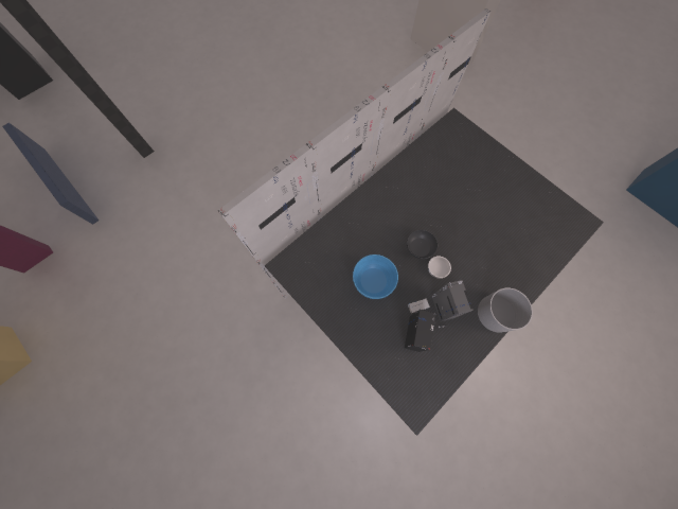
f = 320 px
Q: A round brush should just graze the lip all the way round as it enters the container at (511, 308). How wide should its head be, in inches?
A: 5
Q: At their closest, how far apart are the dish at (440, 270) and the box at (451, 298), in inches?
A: 2
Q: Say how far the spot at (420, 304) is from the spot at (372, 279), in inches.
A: 7
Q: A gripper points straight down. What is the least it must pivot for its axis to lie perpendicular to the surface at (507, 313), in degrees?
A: 1
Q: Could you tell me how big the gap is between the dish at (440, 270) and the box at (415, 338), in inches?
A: 6
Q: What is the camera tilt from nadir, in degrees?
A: 19
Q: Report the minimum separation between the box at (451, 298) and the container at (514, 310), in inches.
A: 3
